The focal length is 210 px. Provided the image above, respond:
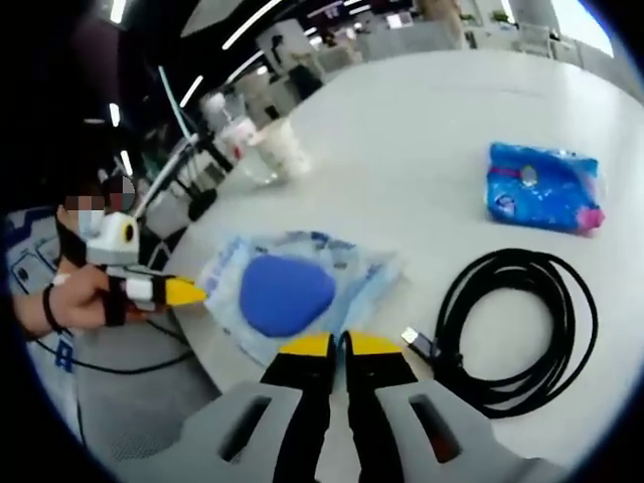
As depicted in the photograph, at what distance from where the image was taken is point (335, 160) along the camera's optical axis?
28.9cm

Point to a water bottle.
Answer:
(233, 136)

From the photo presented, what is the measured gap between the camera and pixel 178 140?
0.433 meters

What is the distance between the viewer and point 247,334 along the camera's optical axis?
0.172 meters

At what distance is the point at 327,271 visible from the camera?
180 mm

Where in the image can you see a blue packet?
(543,186)

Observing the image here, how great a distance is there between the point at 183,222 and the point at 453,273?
1.774 metres

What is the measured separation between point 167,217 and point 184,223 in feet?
0.544

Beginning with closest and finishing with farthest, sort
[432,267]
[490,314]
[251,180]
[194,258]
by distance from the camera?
[490,314] < [432,267] < [194,258] < [251,180]

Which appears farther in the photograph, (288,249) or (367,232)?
(288,249)

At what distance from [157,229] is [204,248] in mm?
1642

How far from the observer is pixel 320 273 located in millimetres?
178

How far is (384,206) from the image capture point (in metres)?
0.198

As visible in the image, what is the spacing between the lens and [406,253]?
0.160 meters

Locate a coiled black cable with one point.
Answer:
(523, 258)

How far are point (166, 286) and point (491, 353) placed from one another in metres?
0.288

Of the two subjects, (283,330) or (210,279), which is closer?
(283,330)

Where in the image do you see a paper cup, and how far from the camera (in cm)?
[284,151], 27.1 cm

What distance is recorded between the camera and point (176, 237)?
136.4cm

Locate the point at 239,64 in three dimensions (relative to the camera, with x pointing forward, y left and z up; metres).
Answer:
(2.967, 1.802, 3.454)

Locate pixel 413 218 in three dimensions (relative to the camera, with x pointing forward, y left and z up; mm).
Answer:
(175, -71, 16)
